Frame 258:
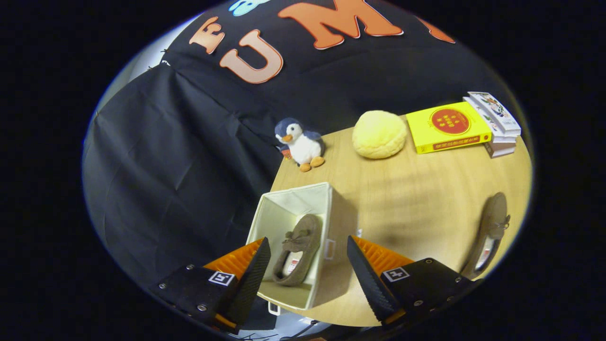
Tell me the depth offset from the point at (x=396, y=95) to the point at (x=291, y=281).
-0.186 m
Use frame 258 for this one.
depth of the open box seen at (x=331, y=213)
0.249 m
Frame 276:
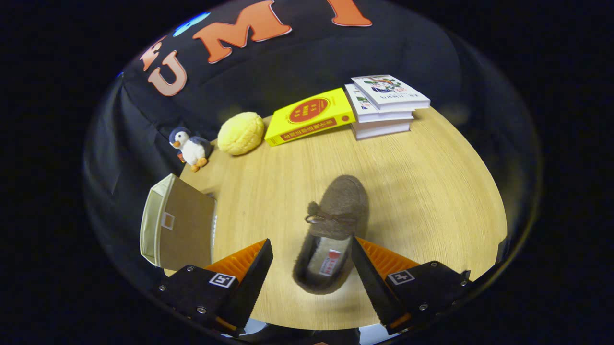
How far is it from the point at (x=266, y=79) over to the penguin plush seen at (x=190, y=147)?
0.442 m
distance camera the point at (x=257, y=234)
0.318 m
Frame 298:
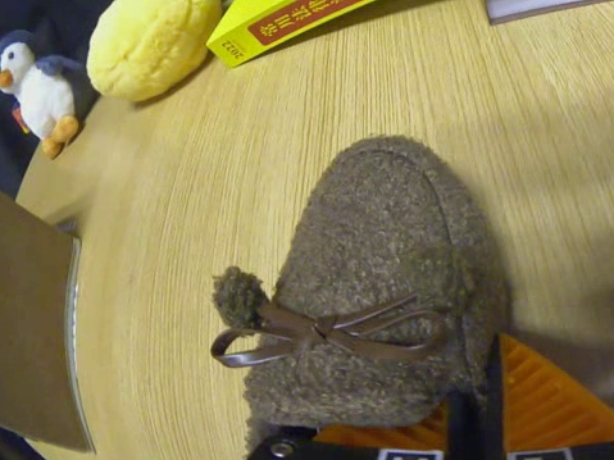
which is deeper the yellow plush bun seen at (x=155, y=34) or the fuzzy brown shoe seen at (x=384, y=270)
the yellow plush bun
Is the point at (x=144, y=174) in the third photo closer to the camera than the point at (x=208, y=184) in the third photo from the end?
yes
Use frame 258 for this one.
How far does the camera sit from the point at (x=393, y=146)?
0.368 m
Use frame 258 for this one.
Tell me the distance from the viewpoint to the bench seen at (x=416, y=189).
0.323 m
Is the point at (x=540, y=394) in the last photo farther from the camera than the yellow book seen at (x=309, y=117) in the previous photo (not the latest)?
no
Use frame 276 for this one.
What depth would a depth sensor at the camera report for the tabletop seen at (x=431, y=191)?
0.255 m
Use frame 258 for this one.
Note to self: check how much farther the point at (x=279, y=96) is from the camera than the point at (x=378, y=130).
0.300 m
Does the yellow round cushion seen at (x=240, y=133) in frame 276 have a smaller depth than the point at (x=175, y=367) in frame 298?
no
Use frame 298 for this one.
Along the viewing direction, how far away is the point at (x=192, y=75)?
0.426 m
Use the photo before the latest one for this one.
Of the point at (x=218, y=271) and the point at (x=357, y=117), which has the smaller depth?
the point at (x=218, y=271)
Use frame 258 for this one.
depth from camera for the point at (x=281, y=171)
0.707 m
